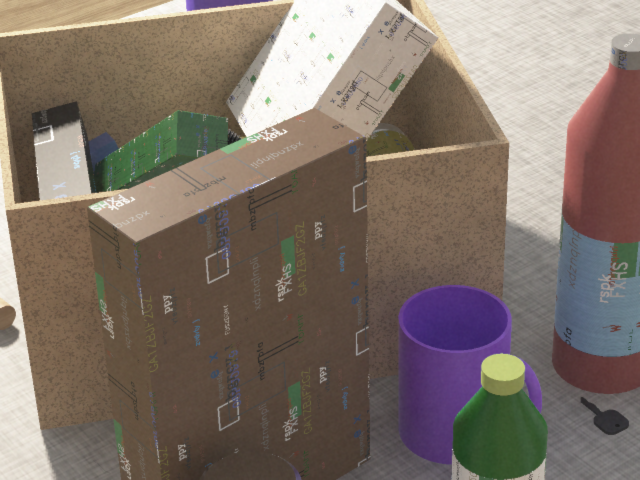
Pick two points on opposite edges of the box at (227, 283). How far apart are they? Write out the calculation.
Real size ≈ 23.2 cm
Opposite edges: (226, 146), (230, 454)
Size in the image = sqrt((230 - 226)^2 + (454 - 146)^2) = 308 px
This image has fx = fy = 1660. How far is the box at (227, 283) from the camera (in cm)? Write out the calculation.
Depth = focal length * real size / size in the image = 1660 * 23.2 / 308 = 125.0 cm
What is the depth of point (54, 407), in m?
1.376
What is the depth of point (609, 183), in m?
1.290
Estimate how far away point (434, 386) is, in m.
1.297
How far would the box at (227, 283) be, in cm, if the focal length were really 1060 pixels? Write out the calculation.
Depth = focal length * real size / size in the image = 1060 * 23.2 / 308 = 79.8 cm
